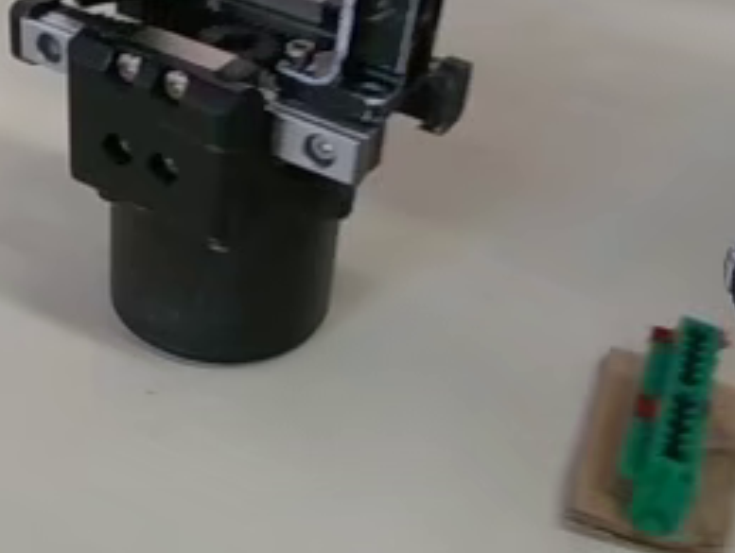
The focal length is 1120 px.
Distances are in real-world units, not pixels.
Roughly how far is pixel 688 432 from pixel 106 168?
0.115m

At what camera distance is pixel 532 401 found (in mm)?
230

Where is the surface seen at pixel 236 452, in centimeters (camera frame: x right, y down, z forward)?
(-2.4, 3.2, 20.9)

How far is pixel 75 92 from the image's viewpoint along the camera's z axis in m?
0.194

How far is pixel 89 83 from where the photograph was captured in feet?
0.629

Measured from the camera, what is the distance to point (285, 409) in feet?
0.719

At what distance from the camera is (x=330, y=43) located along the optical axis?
8.14 inches

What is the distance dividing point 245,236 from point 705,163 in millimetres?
164

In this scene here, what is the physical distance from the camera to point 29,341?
22.5cm

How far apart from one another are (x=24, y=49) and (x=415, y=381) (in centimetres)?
10.2

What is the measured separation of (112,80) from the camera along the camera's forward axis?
0.620 ft

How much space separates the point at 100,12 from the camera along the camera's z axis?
0.211m

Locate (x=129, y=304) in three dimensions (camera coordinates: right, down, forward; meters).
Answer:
(-0.049, 0.006, 0.225)

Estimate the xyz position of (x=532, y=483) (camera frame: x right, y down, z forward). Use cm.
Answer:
(3.0, 3.8, 21.3)

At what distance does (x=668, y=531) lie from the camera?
0.203 meters
